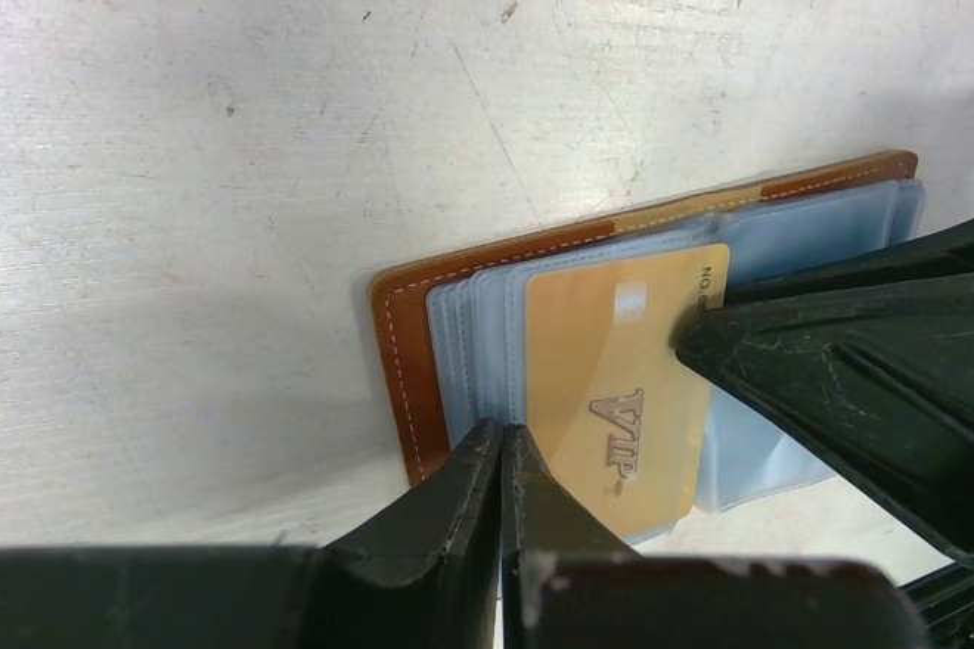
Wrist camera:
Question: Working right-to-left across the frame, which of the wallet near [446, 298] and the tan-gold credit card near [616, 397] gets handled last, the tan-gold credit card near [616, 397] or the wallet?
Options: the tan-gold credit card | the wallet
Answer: the wallet

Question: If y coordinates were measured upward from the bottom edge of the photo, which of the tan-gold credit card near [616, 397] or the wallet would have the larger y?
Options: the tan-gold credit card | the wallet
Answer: the wallet

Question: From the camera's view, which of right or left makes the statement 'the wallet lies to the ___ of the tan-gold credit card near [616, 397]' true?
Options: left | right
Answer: left

